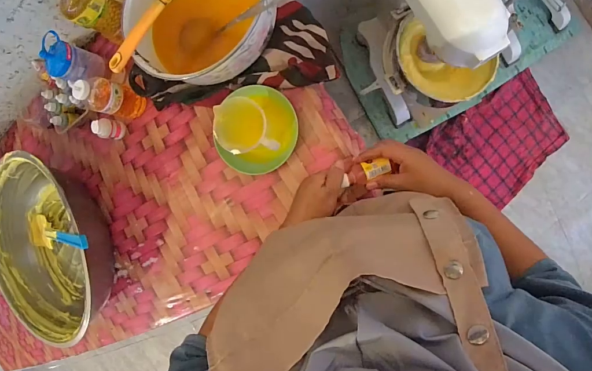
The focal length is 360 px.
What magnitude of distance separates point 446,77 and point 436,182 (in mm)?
550

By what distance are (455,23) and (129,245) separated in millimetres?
771

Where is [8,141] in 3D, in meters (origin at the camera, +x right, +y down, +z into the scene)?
(-0.804, -0.071, 0.742)

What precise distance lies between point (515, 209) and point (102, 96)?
135.4 centimetres

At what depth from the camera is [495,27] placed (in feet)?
1.799

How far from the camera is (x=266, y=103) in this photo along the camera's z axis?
0.558 metres

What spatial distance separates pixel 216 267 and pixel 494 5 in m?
0.715

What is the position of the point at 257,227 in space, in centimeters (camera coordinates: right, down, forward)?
(-6.5, 7.2, 59.6)

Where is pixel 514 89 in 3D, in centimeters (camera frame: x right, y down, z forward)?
(83.1, -33.8, 112.8)

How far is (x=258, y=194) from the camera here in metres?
0.593

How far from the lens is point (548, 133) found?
3.720 feet

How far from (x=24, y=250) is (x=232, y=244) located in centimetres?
59.0

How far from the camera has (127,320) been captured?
67.6 cm

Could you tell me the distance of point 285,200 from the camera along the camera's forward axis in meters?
0.584

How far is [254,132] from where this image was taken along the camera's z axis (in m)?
0.500

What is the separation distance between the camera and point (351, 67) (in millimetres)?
1235

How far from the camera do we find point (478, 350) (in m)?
0.191

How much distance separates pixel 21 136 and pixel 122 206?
406 millimetres
